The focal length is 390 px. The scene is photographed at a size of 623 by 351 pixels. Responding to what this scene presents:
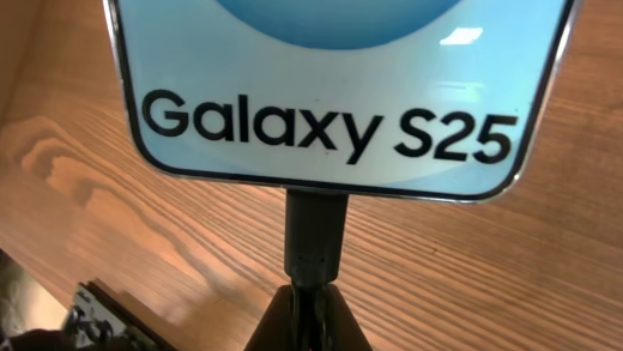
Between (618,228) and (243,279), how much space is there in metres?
0.33

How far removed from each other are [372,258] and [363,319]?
5.4cm

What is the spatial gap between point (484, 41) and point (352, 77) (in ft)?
0.06

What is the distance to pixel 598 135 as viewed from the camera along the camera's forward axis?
11.39 inches

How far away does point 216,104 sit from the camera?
62 mm

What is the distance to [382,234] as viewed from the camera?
355 mm

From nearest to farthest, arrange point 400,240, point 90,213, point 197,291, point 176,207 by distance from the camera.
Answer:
point 400,240, point 197,291, point 176,207, point 90,213

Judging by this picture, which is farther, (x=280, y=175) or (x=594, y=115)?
(x=594, y=115)

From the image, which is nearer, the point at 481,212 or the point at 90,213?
the point at 481,212

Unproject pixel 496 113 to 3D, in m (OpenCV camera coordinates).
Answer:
(0.027, -0.009, 0.057)

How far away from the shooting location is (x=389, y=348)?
339 millimetres

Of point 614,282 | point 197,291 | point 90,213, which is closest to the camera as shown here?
point 614,282

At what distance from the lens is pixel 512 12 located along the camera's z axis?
0.05m

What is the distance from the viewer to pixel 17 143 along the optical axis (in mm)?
681

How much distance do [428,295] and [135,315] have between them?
359mm

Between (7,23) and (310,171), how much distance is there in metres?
0.86

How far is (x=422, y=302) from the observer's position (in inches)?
13.07

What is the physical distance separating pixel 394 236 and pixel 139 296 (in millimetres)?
333

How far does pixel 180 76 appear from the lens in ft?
0.20

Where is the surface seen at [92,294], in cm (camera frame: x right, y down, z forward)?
(-28.3, 15.3, 50.4)

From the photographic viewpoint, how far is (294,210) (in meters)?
0.08

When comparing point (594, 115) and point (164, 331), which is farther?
point (164, 331)

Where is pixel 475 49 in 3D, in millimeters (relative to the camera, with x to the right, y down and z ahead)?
(23, -18, 54)
